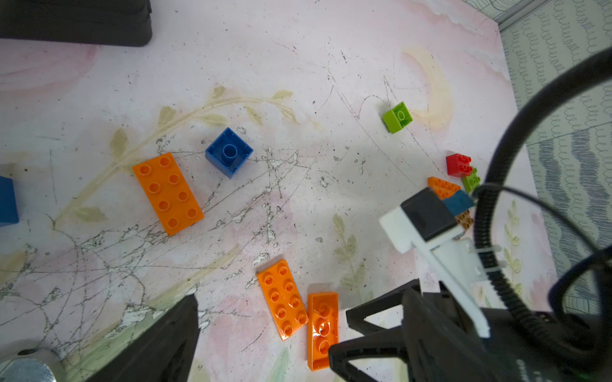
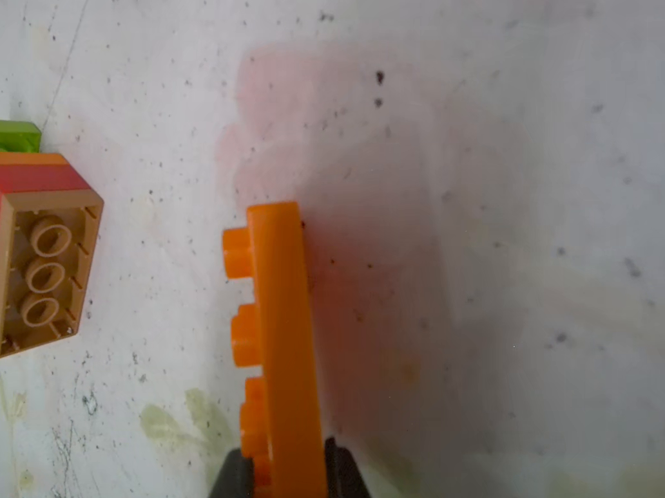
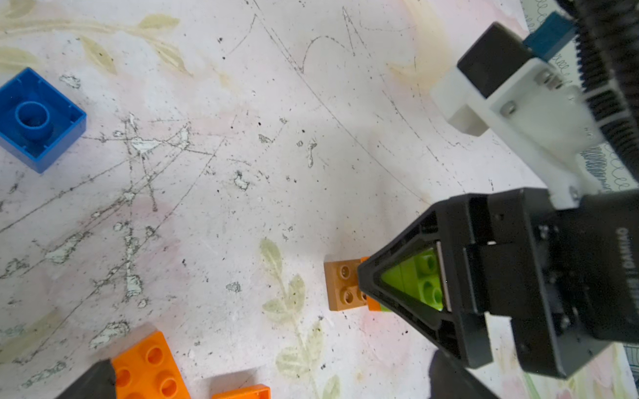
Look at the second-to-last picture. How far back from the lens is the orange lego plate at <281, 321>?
I'd say 7.6 cm.
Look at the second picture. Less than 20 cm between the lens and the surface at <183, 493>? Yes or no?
Yes.
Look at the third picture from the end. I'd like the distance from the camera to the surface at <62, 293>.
Maybe 15.7 cm.
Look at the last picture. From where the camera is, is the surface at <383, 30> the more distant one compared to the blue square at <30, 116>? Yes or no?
Yes.
